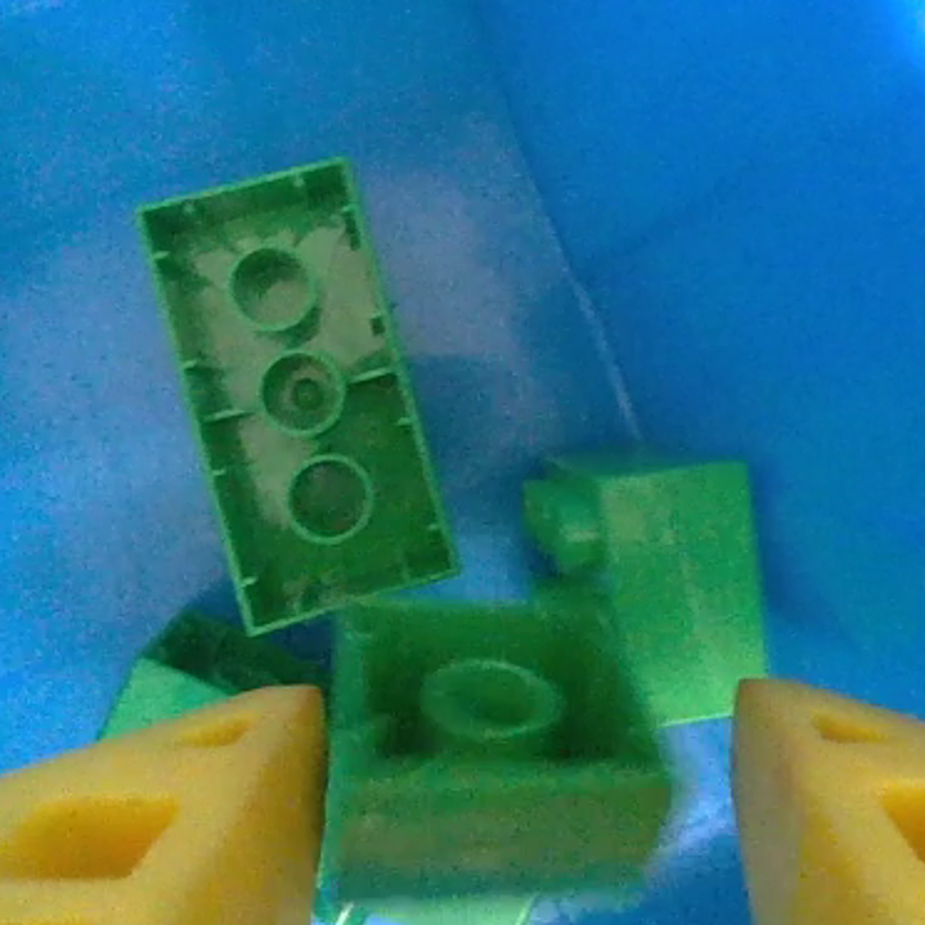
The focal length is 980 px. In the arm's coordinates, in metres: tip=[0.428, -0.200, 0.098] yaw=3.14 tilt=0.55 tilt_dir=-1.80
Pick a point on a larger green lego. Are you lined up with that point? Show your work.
Larger green lego: pixel (314, 451)
Going straight down, the gripper lands at: (525, 739)
Offset right in the image ≈ -0.023 m
Offset up in the image ≈ 0.028 m
Image right, in the arm's axes = (cos(yaw), sin(yaw)) = (cos(3.14), sin(3.14)) = (-1.000, 0.002)
Image up, in the arm's axes = (-sin(yaw), cos(yaw)) = (-0.002, -1.000)
Move = offset right × image right + offset up × image up = -0.023 × (-1.000, 0.002) + 0.028 × (-0.002, -1.000) = (0.023, -0.028) m
Goal = tip + move = (0.428, -0.200) + (0.023, -0.028) = (0.451, -0.228) m
Length of the move = √(0.023² + (-0.028)²) = 0.036 m
Lined up (within 0.02 m)? 0.036 ≥ 0.02, so no
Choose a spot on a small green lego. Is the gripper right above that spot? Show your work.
Small green lego: pixel (652, 530)
Going straight down, the gripper lands at: (525, 739)
Offset right in the image ≈ 0.020 m
Offset up in the image ≈ 0.018 m
Image right, in the arm's axes = (cos(yaw), sin(yaw)) = (cos(3.14), sin(3.14)) = (-1.000, 0.002)
Image up, in the arm's axes = (-sin(yaw), cos(yaw)) = (-0.002, -1.000)
Move = offset right × image right + offset up × image up = 0.020 × (-1.000, 0.002) + 0.018 × (-0.002, -1.000) = (-0.020, -0.018) m
Goal = tip + move = (0.428, -0.200) + (-0.020, -0.018) = (0.408, -0.218) m
Length of the move = √((-0.020)² + (-0.018)²) = 0.027 m
Lined up (within 0.02 m)? 0.027 ≥ 0.02, so no
